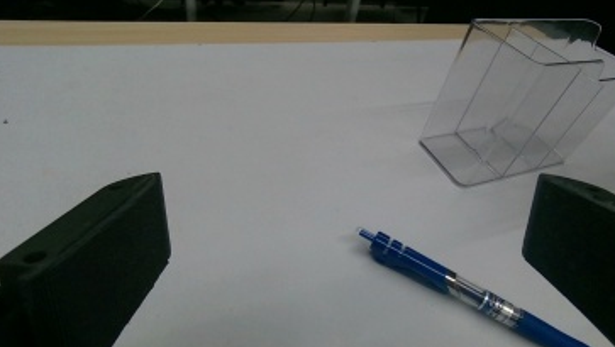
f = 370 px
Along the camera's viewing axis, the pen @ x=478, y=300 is 195 mm out.
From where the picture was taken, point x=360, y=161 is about 278 mm away.
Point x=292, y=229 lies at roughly 224 mm from the camera.
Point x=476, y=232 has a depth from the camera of 242 mm.
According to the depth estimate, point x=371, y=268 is 211 mm from the camera.
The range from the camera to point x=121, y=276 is 70 mm.
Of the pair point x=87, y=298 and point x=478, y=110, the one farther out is point x=478, y=110.
